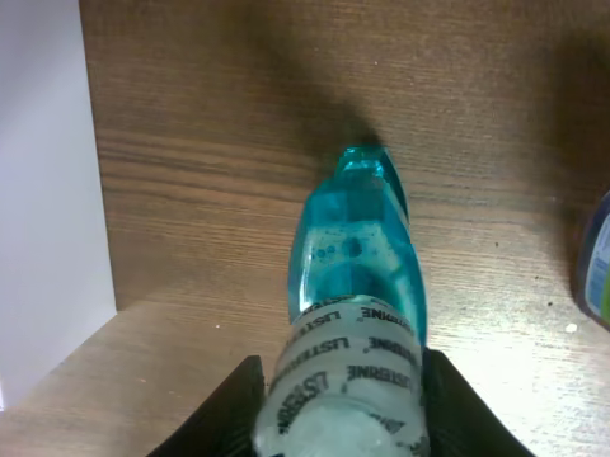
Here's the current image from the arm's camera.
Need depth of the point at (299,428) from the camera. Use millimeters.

About 62 millimetres.

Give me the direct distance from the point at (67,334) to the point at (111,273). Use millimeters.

About 49 millimetres.

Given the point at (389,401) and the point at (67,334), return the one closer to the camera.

The point at (389,401).

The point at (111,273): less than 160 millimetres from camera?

No.

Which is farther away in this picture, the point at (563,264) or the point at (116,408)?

The point at (116,408).

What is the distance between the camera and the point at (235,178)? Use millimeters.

About 239 millimetres.

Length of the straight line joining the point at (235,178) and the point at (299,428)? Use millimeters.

About 191 millimetres.

